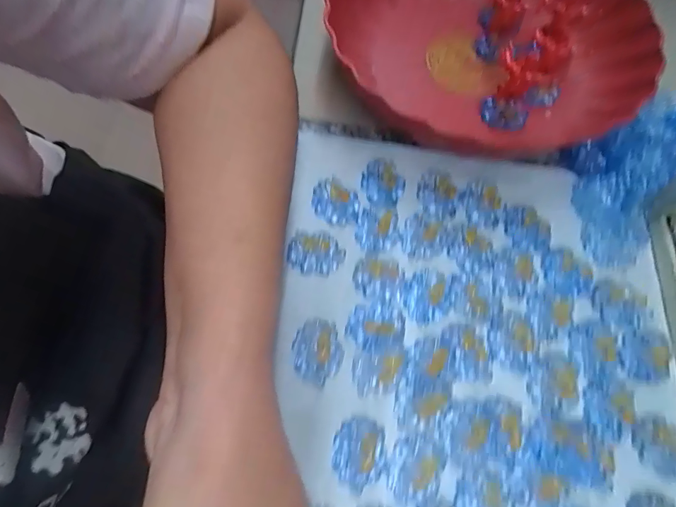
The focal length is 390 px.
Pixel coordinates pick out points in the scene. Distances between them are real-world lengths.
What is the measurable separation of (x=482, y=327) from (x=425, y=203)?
0.316ft

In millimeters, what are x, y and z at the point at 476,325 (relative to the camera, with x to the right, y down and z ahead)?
(90, 48, 259)

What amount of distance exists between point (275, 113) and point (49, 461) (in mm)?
213

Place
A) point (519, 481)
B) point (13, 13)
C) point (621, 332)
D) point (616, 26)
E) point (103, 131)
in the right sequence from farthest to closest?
point (103, 131) > point (616, 26) > point (621, 332) > point (519, 481) > point (13, 13)

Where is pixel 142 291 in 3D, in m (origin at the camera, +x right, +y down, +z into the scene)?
(-0.139, 0.028, 0.275)

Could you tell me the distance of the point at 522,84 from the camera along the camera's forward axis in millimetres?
286

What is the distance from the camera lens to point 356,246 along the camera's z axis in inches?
10.93

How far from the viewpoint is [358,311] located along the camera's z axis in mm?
260

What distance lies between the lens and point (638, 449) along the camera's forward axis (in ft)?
0.776

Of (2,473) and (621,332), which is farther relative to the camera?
(621,332)

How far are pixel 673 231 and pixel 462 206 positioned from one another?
144 mm

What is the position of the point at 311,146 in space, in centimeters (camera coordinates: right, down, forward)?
(-2.1, -8.1, 30.1)

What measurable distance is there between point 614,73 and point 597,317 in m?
0.184

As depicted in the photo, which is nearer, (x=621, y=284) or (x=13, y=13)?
(x=13, y=13)

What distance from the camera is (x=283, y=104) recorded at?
21.5 centimetres

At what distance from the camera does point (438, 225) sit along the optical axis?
0.916 feet

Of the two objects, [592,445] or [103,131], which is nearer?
[592,445]

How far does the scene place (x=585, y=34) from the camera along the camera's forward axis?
30.8cm

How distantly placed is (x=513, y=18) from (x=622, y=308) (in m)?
0.231

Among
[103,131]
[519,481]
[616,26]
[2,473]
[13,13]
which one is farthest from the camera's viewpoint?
[103,131]

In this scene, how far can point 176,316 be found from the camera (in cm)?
14.9

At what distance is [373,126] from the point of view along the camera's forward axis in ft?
1.014

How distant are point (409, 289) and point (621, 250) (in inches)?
6.02
